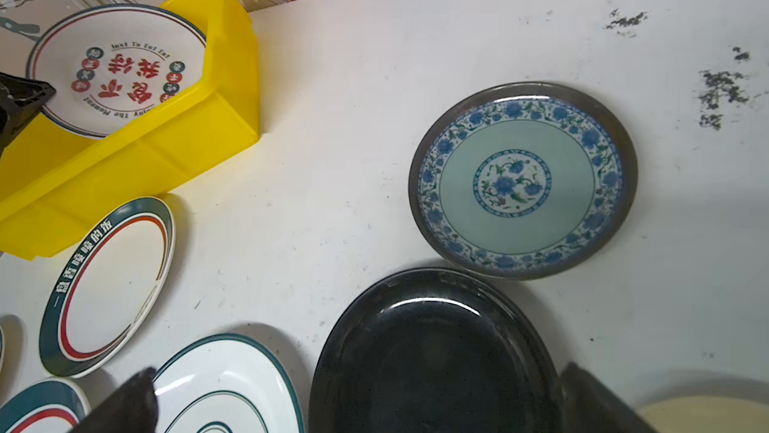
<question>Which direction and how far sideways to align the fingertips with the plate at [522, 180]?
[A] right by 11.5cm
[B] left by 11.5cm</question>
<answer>A</answer>
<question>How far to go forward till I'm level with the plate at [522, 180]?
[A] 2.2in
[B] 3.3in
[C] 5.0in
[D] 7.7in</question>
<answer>D</answer>
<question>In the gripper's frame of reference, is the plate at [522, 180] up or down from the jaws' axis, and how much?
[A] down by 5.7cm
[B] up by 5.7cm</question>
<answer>A</answer>
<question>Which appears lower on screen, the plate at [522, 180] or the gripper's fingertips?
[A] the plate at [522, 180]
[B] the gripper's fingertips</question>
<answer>B</answer>
